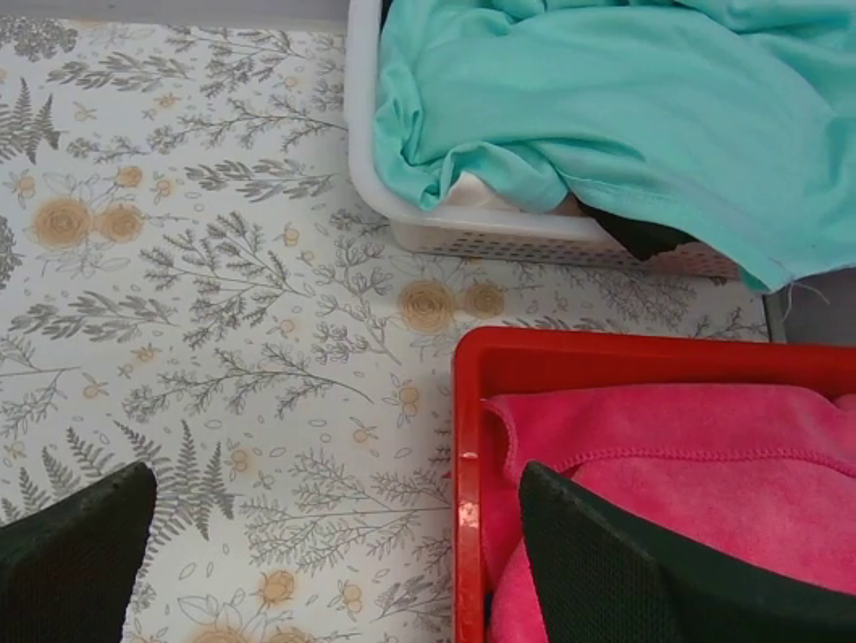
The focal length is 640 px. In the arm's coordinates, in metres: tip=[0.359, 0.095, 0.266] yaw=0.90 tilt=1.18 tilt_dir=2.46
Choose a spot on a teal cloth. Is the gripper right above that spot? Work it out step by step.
Teal cloth: pixel (700, 117)
Spot straight below the gripper: (325, 552)
Error right in the picture ≈ 0.197 m
Error up in the picture ≈ 0.217 m
Picture right, in the arm's axes = (cos(yaw), sin(yaw)) = (cos(0.90), sin(0.90)) = (0.622, 0.783)
Picture up, in the arm's axes = (-sin(yaw), cos(yaw)) = (-0.783, 0.622)
Move = error right × picture right + error up × picture up = 0.197 × (0.622, 0.783) + 0.217 × (-0.783, 0.622) = (-0.047, 0.289) m
Goal = tip + move = (0.359, 0.095) + (-0.047, 0.289) = (0.312, 0.384) m
Length of the move = √((-0.047)² + 0.289²) = 0.293 m
Lined up (within 0.02 m)? 0.293 ≥ 0.02, so no
